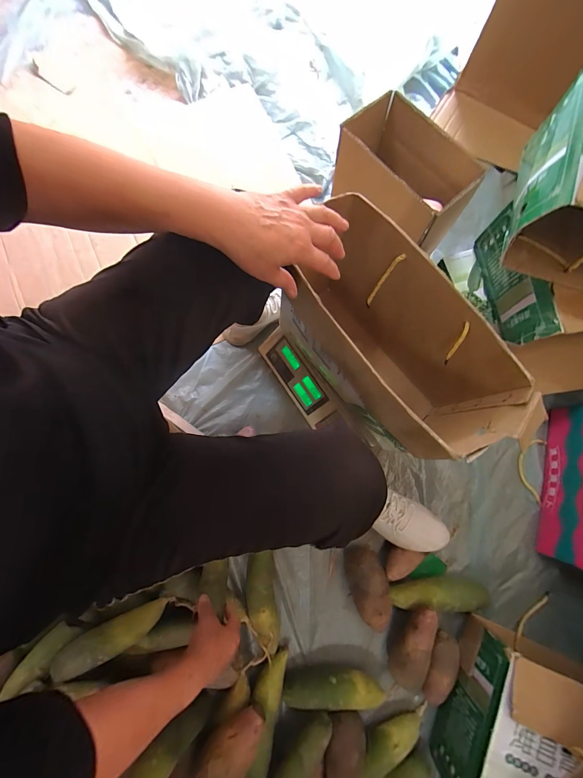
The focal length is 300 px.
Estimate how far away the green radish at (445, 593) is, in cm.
62.6
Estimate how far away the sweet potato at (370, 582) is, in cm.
61.9
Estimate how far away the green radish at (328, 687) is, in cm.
59.1
